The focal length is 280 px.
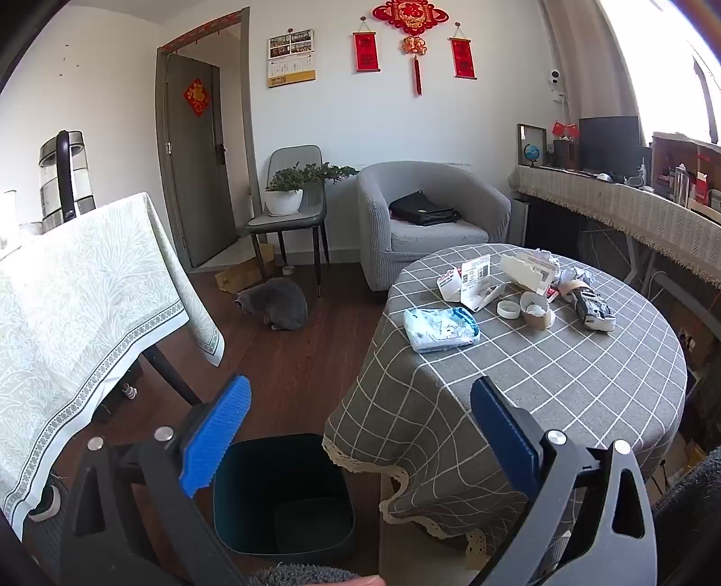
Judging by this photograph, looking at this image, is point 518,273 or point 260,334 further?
point 260,334

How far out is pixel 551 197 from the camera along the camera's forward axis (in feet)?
3.807

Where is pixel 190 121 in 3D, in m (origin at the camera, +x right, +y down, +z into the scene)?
(-1.488, -1.577, 1.749)

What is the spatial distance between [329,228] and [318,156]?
1.578ft

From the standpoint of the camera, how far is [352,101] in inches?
54.86

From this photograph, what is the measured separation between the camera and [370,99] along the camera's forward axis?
54.42 inches

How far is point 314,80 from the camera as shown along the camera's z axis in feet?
4.351

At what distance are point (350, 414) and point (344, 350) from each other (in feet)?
2.564

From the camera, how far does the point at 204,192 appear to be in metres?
2.162

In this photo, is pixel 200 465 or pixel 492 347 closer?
pixel 200 465

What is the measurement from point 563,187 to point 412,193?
2.877ft

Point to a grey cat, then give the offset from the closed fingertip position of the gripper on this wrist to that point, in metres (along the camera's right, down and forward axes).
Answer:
[276,303], offset (-0.361, -0.014, 1.060)

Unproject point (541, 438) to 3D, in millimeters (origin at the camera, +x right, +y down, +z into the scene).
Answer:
(57, 43, 64)

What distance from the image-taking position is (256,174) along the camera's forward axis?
164.4cm

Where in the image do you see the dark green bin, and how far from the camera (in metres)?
(283,496), 0.523 metres

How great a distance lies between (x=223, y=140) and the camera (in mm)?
2262

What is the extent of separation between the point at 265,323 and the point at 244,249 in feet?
4.835

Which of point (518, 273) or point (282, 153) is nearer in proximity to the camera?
point (518, 273)

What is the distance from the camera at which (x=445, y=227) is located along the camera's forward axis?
4.073 ft
